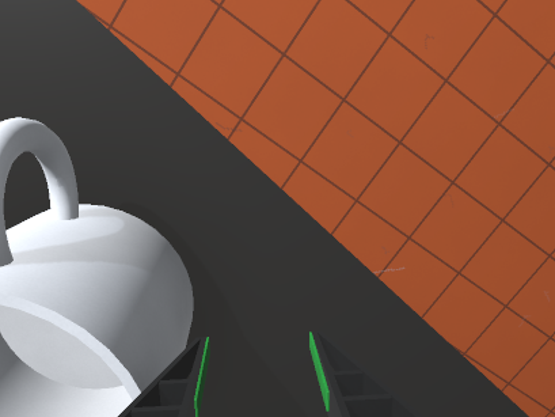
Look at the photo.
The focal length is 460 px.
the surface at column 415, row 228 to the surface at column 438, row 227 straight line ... 1 cm
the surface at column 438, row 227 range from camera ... 21 cm
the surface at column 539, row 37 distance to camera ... 19 cm
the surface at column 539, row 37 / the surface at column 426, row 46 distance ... 5 cm
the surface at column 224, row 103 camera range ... 19 cm
